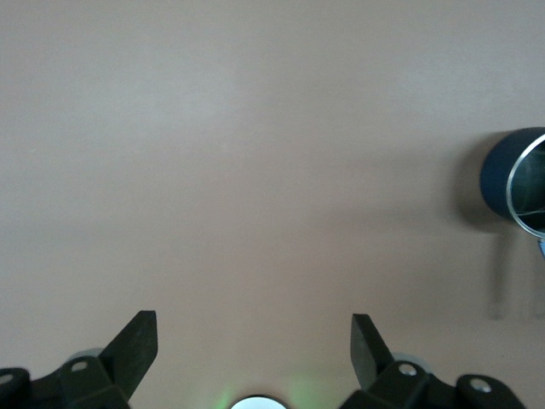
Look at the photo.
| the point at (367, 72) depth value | 53.7 cm |
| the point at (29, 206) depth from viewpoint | 61.4 cm |
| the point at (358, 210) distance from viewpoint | 59.3 cm |
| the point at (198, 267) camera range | 63.1 cm |
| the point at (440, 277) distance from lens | 61.7 cm |
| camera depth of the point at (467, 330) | 64.1 cm |
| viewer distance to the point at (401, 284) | 62.3 cm |
